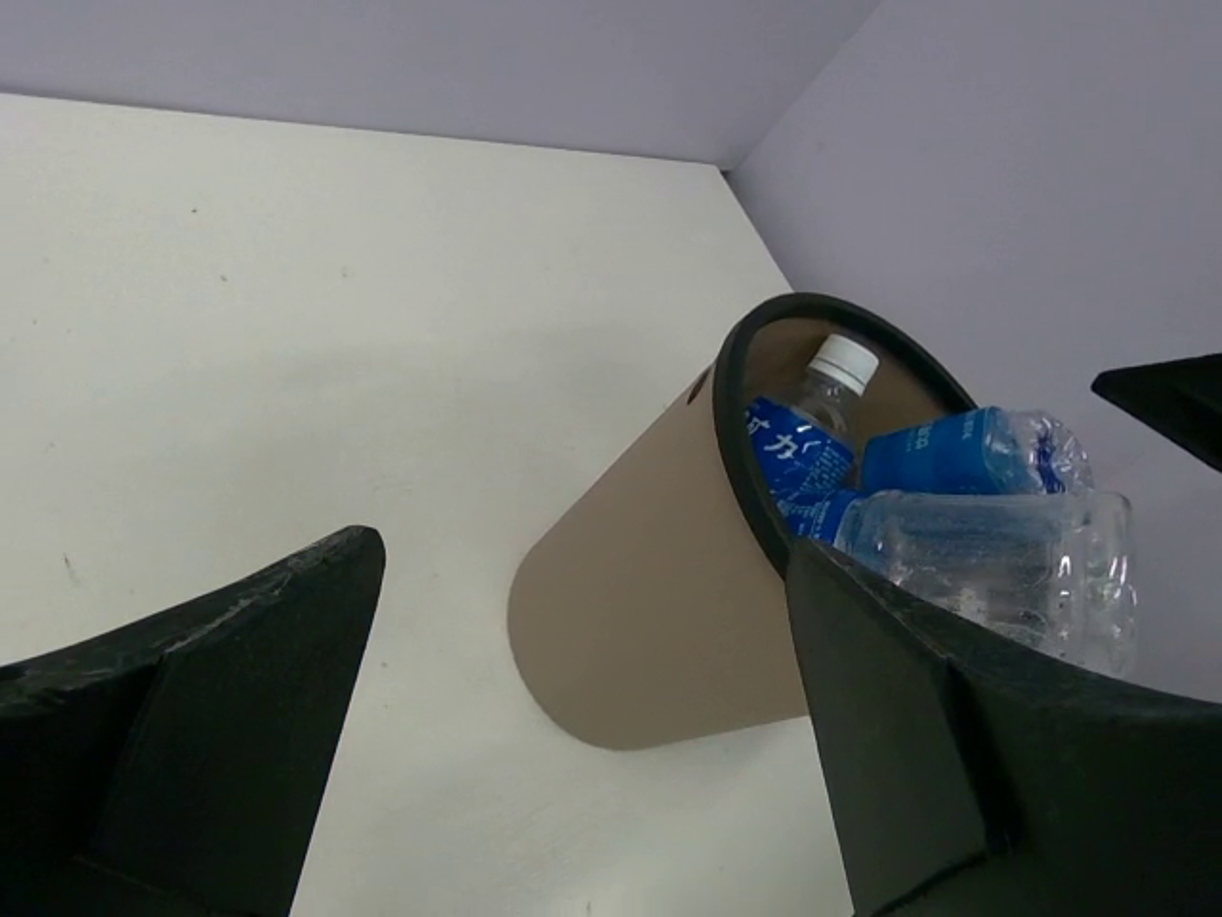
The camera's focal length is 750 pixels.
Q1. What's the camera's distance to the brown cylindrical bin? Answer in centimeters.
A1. ~34.2 centimeters

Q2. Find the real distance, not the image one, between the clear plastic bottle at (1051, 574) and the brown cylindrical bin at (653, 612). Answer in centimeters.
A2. ~16.2 centimeters

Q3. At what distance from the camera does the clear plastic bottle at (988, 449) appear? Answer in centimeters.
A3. ~32.6 centimeters

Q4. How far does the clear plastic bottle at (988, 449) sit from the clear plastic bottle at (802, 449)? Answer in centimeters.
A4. ~8.2 centimeters

